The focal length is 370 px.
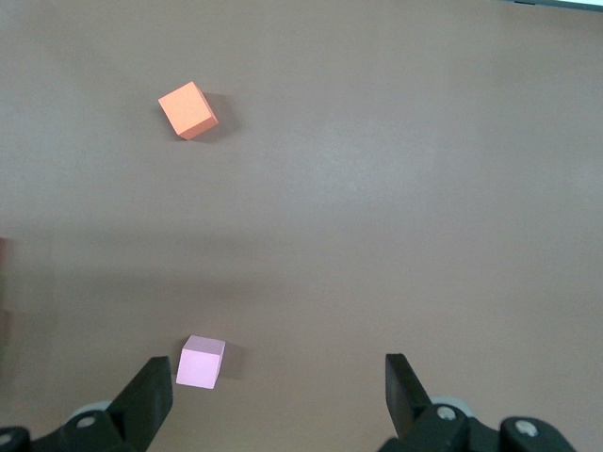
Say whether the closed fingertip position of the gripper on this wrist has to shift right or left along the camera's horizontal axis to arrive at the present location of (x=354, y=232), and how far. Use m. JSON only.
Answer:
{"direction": "right", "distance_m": 0.101}

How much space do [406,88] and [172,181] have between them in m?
0.433

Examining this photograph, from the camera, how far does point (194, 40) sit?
0.604 metres

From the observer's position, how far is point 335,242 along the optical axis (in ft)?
2.125

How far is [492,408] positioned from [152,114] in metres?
0.823

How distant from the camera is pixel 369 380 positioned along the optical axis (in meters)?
0.676

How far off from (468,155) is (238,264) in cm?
45.0

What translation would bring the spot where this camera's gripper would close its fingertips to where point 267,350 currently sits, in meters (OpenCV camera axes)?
(-0.056, 0.164, 0.497)

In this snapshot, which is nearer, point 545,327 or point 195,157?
point 195,157

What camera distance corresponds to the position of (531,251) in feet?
2.184

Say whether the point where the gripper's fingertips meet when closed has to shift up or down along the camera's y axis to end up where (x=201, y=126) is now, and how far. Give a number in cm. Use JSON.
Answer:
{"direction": "up", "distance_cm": 22.0}

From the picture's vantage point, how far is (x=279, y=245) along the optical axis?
0.643m

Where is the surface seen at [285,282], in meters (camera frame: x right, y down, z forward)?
(-0.032, 0.099, 0.650)

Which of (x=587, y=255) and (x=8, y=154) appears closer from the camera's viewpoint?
(x=8, y=154)

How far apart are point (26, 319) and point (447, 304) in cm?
75.0

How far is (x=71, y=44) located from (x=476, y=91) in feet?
2.260

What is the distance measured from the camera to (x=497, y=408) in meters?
0.694

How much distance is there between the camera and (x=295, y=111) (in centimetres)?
62.3

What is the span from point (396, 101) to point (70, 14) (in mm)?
558

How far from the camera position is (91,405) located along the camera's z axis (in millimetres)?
653

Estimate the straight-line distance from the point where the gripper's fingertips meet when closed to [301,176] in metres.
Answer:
0.493

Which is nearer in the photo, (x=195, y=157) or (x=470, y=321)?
(x=195, y=157)

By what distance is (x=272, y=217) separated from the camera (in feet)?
2.092

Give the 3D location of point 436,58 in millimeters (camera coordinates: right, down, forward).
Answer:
(229, -292, 625)

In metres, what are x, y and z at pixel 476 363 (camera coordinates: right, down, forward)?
(0.325, 0.258, 0.683)
